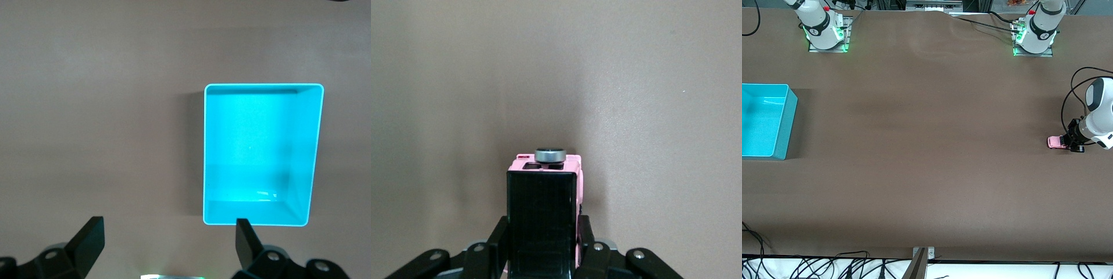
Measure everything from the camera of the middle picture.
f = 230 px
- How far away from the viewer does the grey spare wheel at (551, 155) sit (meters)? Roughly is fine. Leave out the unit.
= 0.14
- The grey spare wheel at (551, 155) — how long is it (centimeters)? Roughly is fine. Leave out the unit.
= 2
